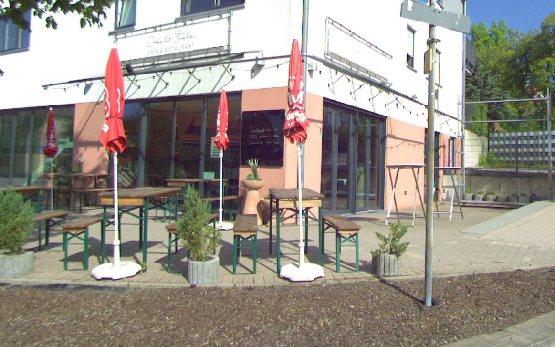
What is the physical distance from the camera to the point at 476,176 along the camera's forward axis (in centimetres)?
1640

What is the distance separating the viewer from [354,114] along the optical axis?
11.2m

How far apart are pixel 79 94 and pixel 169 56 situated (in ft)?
10.7

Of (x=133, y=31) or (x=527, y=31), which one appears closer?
(x=133, y=31)

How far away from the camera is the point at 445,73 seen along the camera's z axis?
675 inches

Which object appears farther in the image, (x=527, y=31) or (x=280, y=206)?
(x=527, y=31)

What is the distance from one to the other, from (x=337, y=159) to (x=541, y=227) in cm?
448

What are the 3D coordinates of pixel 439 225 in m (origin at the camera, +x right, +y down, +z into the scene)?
(2.96, 0.90, 8.52)

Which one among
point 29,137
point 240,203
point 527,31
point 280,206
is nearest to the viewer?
point 280,206

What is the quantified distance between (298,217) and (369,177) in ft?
12.0

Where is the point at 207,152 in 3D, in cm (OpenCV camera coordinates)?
(-147, -44, 1006)

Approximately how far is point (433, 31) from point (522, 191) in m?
13.5

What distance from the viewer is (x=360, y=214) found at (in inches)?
437

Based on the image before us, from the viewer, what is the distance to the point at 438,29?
4.04 meters

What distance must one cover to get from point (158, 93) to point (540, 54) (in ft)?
73.1

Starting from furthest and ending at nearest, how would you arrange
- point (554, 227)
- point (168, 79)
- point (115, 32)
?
point (115, 32) → point (168, 79) → point (554, 227)

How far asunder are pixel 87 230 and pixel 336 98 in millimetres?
5448

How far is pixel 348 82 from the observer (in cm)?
1054

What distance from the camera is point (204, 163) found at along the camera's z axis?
10.1m

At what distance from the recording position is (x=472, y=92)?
76.6 ft

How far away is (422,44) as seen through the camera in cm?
1484

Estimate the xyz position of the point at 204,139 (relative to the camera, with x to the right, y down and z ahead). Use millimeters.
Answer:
(-1516, -687, 9996)

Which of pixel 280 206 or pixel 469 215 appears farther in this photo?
pixel 469 215
